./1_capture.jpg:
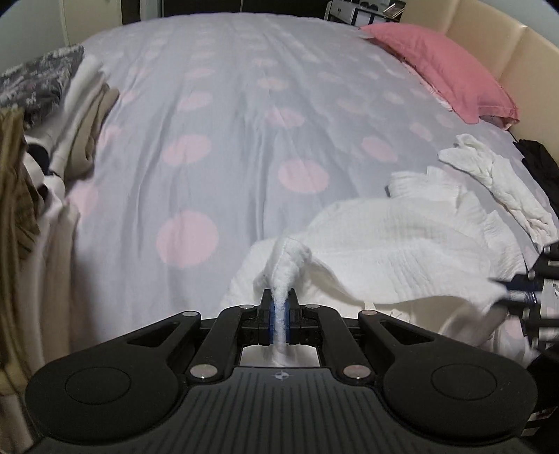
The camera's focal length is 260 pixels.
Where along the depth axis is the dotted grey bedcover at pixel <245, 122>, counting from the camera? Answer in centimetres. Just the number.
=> 38.4
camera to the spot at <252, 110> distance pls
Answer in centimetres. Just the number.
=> 40.7
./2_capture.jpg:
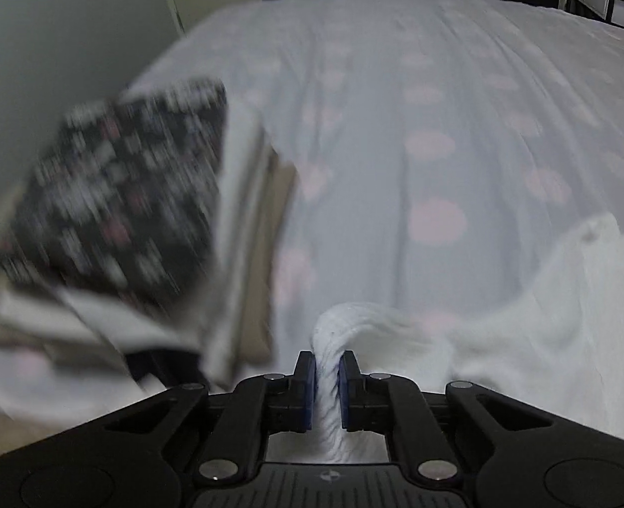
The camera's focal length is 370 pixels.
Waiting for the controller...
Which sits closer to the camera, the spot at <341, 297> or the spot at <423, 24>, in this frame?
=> spot at <341, 297>
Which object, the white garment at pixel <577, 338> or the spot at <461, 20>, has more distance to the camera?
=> spot at <461, 20>
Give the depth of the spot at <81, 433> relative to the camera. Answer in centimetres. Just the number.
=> 6.2
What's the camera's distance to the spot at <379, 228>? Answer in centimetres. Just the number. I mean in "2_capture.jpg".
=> 40.4
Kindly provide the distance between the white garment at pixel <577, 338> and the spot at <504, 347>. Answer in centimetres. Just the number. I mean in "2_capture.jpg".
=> 8.7
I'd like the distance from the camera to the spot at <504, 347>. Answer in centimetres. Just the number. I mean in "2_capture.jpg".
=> 29.2
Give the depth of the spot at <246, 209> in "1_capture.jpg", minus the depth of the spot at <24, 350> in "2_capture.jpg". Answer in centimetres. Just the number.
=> -7.8
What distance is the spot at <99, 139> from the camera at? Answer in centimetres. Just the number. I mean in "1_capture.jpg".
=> 33.0
